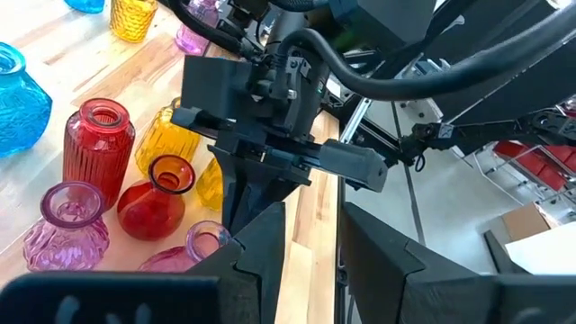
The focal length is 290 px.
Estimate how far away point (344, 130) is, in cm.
81.8
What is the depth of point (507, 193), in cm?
432.9
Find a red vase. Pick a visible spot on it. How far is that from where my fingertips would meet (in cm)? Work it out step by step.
Where the fingertips would meet: pixel (316, 215), depth ~ 11.0 cm
Red vase: pixel (150, 207), depth ~ 29.6 cm
Forward = object depth - fingertip depth = 29.6 - 11.0 = 18.6 cm
Right of the fingertips ~ -15.2 cm
Down from the fingertips ~ 2.5 cm
Total distance = sqrt(forward**2 + right**2 + down**2) = sqrt(18.6**2 + (-15.2)**2 + 2.5**2) = 24.2 cm
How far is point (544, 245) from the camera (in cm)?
299.1
